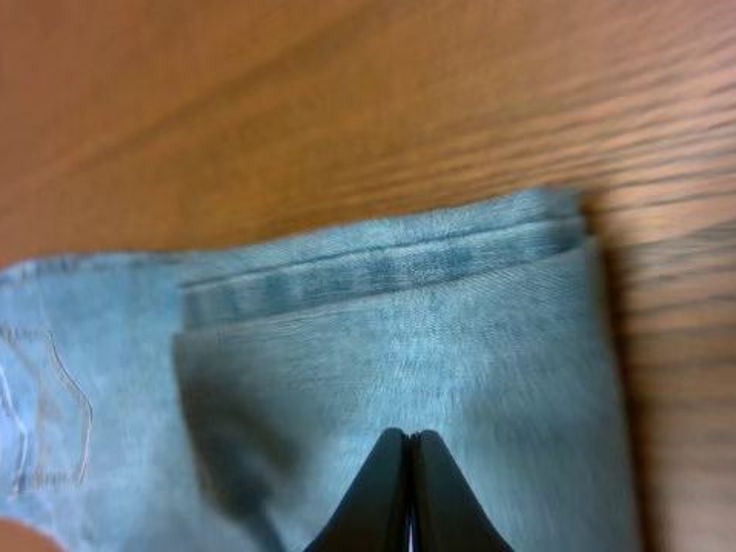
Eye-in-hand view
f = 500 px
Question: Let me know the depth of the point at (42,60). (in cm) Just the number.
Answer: 36.6

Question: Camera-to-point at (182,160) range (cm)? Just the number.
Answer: 27.3

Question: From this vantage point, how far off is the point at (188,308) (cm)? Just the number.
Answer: 25.6

